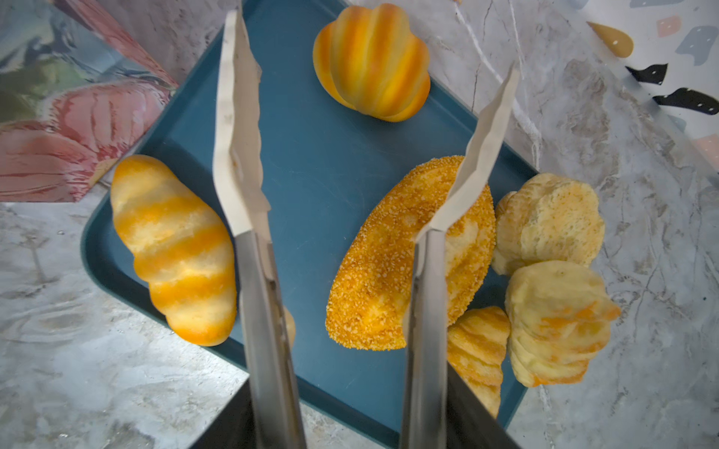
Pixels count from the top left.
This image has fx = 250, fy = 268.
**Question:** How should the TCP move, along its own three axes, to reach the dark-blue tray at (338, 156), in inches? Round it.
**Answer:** 0 inches left / 1 inch up / 6 inches forward

